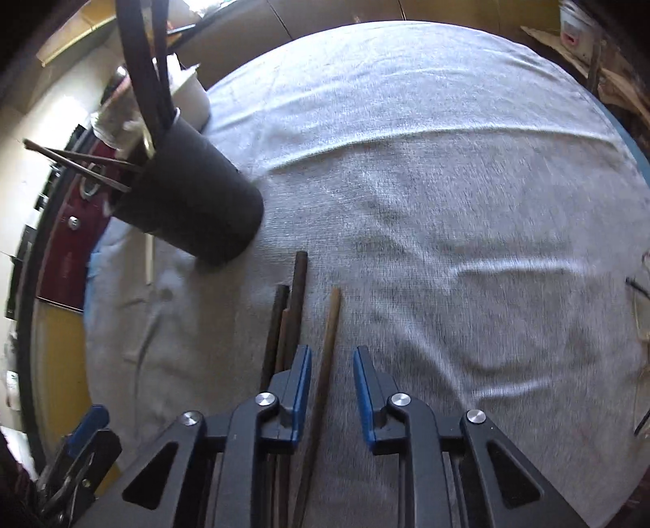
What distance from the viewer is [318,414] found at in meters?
0.131

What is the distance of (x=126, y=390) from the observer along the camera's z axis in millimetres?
207

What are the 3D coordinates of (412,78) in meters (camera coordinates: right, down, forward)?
(0.082, -0.205, 0.174)

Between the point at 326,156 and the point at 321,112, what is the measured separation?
0.068 m

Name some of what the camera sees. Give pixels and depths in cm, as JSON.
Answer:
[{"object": "brown chopstick", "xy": [330, 324], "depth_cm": 14.2}, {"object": "cup", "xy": [195, 203], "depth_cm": 12.8}]

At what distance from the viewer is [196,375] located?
0.557 feet

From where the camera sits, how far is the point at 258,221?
0.180 meters

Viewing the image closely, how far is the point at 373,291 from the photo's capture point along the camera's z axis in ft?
0.455

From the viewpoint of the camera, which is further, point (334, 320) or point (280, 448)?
point (334, 320)

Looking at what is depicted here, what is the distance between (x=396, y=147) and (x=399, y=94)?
77mm

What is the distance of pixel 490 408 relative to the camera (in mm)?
99

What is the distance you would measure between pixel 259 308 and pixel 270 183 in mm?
103

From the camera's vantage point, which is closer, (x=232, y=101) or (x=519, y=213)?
(x=519, y=213)

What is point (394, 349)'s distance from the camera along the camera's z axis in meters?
0.127

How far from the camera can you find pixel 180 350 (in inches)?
7.18

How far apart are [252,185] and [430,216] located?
145 mm

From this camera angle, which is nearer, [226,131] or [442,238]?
[442,238]

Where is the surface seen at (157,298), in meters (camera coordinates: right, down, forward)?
(-0.176, 0.013, 0.212)
